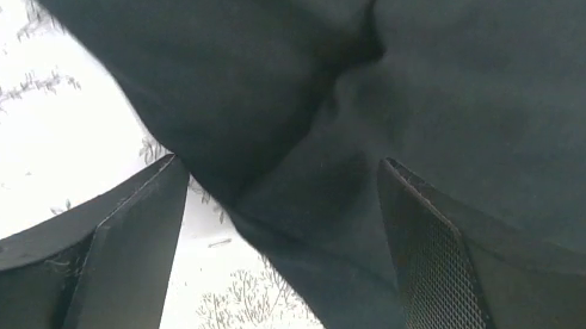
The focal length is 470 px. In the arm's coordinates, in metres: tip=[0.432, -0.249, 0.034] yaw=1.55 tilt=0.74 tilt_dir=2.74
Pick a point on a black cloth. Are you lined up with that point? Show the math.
Black cloth: pixel (307, 14)
Spot straight below the gripper: (273, 160)
Gap right in the picture ≈ 0.009 m
Gap up in the picture ≈ 0.047 m
Picture right, in the arm's axes = (cos(yaw), sin(yaw)) = (cos(1.55), sin(1.55)) = (0.021, 1.000)
Picture up, in the arm's axes = (-sin(yaw), cos(yaw)) = (-1.000, 0.021)
Move = gap right × picture right + gap up × picture up = 0.009 × (0.021, 1.000) + 0.047 × (-1.000, 0.021) = (-0.047, 0.010) m
Target = tip + move = (0.432, -0.249) + (-0.047, 0.010) = (0.385, -0.239) m
Distance to move = √((-0.047)² + 0.010²) = 0.048 m
Lined up (within 0.02 m)? 0.048 ≥ 0.02, so no
